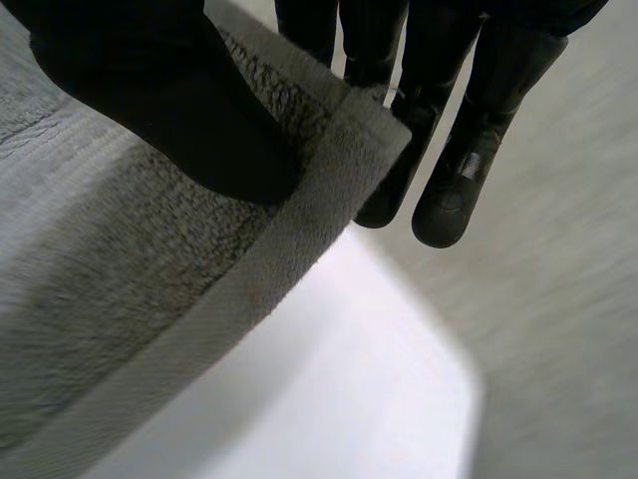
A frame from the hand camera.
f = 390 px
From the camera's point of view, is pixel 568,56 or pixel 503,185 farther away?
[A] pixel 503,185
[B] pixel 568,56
A
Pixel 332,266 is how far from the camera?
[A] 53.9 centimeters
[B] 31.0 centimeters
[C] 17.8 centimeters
A
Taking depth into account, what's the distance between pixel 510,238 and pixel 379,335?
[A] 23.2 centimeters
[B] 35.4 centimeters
A
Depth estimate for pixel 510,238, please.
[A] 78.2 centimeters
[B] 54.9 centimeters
B
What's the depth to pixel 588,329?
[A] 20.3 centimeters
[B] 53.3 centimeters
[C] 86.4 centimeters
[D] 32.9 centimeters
B
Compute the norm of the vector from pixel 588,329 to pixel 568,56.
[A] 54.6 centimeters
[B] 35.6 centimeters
B
